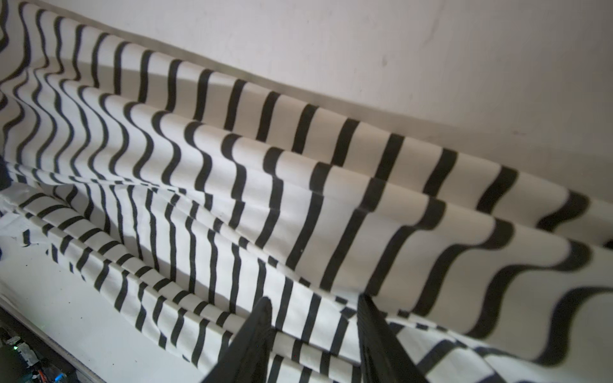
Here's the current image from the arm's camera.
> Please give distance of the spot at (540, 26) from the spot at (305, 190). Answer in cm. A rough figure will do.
About 9 cm.
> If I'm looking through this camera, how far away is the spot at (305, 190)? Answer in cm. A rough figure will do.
It's about 10 cm away.
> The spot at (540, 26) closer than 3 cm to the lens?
No.
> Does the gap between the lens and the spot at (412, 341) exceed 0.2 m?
No.
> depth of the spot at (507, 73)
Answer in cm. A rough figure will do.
I'd say 7 cm.
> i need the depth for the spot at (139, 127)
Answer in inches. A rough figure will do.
Roughly 4 in from the viewpoint.
